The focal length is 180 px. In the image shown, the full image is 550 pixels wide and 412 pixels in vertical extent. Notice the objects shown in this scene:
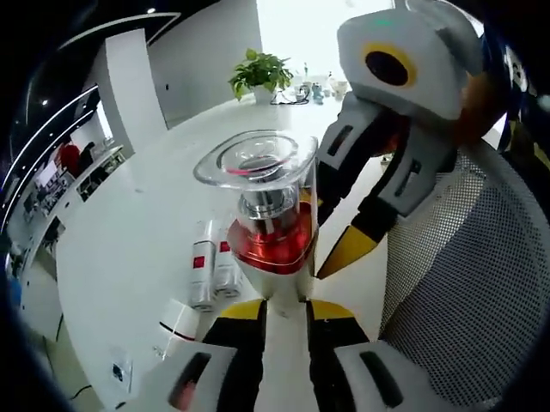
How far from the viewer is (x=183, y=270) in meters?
0.214

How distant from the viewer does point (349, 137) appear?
0.364 ft

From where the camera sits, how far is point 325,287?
0.185 meters

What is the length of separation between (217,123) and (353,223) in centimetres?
84.1

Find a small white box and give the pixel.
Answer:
[119, 373]

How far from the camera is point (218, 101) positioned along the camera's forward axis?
2191mm

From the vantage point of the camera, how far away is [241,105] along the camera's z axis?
1001 mm

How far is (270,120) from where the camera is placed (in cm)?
63.4

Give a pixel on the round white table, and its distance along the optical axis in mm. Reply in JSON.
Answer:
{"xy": [137, 215], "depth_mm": 318}

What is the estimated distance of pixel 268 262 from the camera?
0.250ft

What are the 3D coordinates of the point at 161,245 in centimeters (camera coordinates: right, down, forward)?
(-20.1, 4.6, 25.0)

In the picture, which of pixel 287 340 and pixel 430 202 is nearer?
pixel 430 202

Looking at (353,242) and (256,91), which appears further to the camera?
(256,91)

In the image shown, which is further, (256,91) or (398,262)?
(256,91)

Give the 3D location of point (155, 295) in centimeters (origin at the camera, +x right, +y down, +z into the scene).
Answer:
(-17.7, 10.9, 18.7)

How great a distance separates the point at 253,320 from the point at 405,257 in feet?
0.637

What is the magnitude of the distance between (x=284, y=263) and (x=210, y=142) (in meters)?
0.596

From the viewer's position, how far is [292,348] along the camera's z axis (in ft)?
0.465

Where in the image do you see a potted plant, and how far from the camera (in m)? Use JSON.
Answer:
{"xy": [258, 73], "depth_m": 0.774}

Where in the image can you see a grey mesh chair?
[464, 275]

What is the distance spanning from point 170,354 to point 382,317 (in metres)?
0.224
